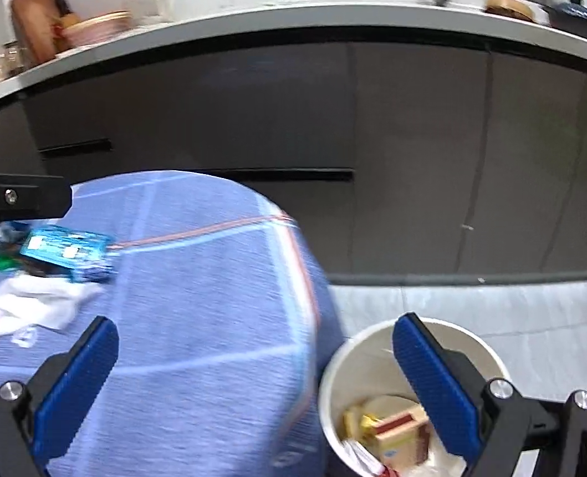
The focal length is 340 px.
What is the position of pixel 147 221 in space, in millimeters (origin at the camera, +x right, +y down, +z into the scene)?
(-176, -20, 385)

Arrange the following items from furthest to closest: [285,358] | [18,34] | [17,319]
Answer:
[18,34]
[17,319]
[285,358]

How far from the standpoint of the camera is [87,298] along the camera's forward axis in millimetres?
278

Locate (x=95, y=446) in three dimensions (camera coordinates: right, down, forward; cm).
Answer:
(-12.2, 13.7, 16.2)

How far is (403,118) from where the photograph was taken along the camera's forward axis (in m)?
0.735

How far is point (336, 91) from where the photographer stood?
2.363 feet

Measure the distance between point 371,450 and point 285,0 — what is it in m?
1.355

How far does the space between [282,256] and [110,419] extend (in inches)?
7.90

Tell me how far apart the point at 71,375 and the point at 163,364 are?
0.535 ft

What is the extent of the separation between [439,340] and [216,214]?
0.963 feet

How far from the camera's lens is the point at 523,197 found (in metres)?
0.796

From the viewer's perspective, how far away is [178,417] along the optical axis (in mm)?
185

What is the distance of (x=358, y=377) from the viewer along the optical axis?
1.285 ft

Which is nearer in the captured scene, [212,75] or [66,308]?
[66,308]

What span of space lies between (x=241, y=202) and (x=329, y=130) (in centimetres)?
46.2

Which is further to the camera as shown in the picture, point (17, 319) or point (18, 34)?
point (18, 34)

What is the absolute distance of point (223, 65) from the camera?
2.330 feet

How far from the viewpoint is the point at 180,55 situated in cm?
70.5

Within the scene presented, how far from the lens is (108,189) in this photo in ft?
1.537

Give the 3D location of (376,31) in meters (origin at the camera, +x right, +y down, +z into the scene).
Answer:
(0.190, -0.441, 0.625)

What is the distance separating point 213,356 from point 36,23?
5.225 ft

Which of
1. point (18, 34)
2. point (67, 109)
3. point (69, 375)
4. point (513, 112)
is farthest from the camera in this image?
point (18, 34)

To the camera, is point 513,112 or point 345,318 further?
point 345,318
